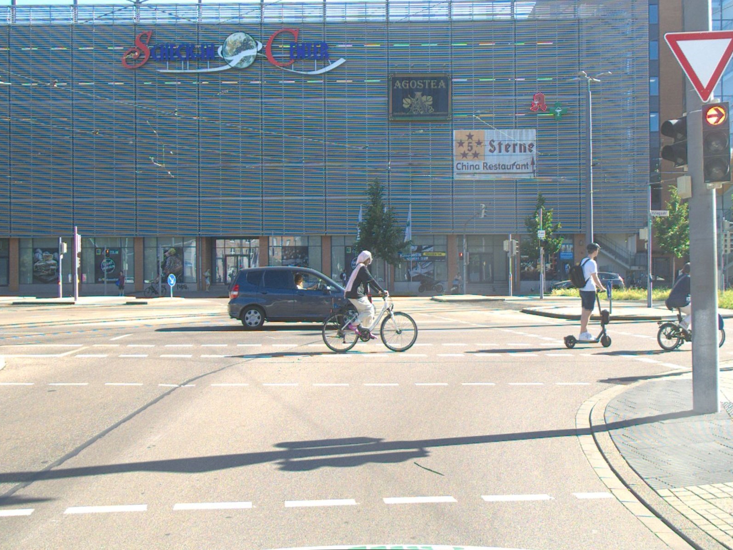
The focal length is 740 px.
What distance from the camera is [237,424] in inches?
292

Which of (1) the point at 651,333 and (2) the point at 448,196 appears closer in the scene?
(1) the point at 651,333

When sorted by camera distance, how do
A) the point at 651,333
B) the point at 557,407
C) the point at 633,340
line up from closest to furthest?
1. the point at 557,407
2. the point at 651,333
3. the point at 633,340

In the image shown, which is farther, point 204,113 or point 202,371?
point 204,113

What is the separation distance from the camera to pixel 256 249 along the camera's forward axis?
215 feet

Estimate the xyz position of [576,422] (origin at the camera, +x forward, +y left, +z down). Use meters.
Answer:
(7.86, -2.23, 1.49)

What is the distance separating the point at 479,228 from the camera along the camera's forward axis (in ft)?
204

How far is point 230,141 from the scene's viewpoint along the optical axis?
63054mm

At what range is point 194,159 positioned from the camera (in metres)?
63.0

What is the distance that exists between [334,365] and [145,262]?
54.9 metres

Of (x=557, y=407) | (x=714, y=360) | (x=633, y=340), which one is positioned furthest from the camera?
(x=633, y=340)

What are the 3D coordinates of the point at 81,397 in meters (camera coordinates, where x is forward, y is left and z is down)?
(8.81, 3.39, 1.38)

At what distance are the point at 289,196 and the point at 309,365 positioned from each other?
51837mm

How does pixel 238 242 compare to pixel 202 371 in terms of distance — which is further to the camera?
pixel 238 242

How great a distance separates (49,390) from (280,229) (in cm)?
5372

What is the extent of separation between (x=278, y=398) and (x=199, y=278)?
56015 mm

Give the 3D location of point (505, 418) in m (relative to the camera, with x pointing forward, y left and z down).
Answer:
(7.94, -1.50, 1.47)

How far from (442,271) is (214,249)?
20118 mm

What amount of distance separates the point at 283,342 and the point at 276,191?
4862cm

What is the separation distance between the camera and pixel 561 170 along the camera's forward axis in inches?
2464

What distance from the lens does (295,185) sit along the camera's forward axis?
62.8 metres

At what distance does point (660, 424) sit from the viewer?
24.5 feet

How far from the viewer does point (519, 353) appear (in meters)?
13.7
